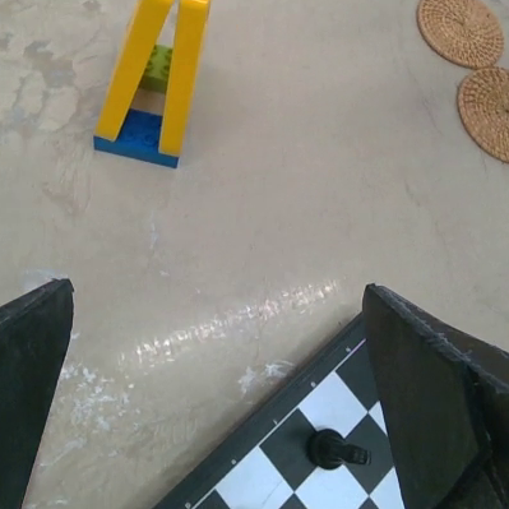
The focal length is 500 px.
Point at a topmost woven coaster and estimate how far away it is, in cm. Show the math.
Position in the image: (458, 26)
Opposite edges: (418, 7), (502, 49)
Apparent span = sqrt((502 - 418)^2 + (49 - 7)^2) = 94 px
True span ≈ 10.0 cm
Distance = focal length * true span / apparent span = 500 * 10.0 / 94 = 53.2 cm
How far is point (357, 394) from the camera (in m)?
0.337
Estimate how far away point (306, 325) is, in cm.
36.7
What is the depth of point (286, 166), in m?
0.410
